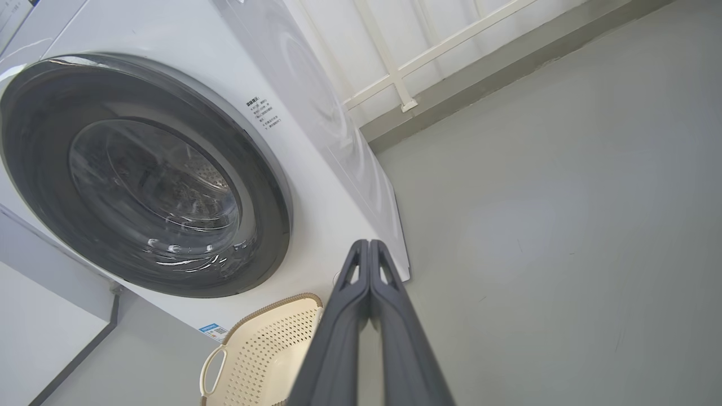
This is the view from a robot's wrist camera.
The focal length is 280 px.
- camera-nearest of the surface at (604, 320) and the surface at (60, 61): The surface at (60, 61).
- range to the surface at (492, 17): 1005mm.
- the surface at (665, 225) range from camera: 431mm.
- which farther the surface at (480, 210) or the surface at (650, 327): The surface at (480, 210).
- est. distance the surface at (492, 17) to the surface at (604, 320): 1057mm.
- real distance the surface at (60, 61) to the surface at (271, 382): 682mm.
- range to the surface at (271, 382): 622mm.
